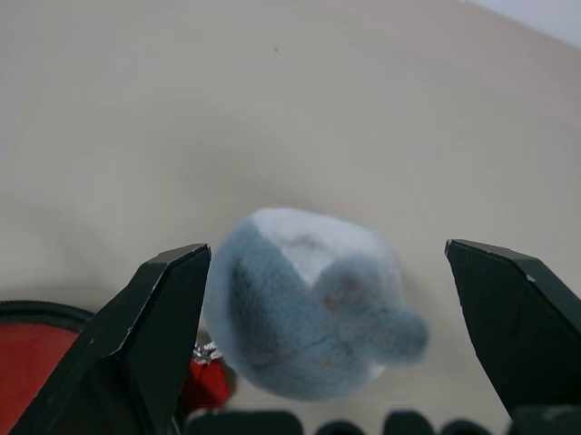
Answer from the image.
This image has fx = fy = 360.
Q1. Is the spot at (278, 363) farther from the camera than the spot at (566, 296), or is it the other way around? Tell me briefly.
A1. the spot at (278, 363)

Q2. Measured from the camera, is the spot at (270, 229) farther than the spot at (540, 336)? True or false?
A2. true

Q3. From this vantage point, how far off is the spot at (270, 383) in m? Tell me briefly.
A3. Looks like 0.098 meters.

Q4. hey which is further back, the spot at (318, 237) or the spot at (492, 331)
Answer in a sentence.
A4. The spot at (318, 237) is further away.

Q5. Estimate the real-world distance between the spot at (270, 383) and the spot at (566, 296). Measure in m. Tell me briefly.
A5. Somewhere around 0.072 meters.

Q6. How far are the spot at (318, 237) and the spot at (278, 363) from each other in m? Tell me briefly.
A6. Just about 0.038 meters.

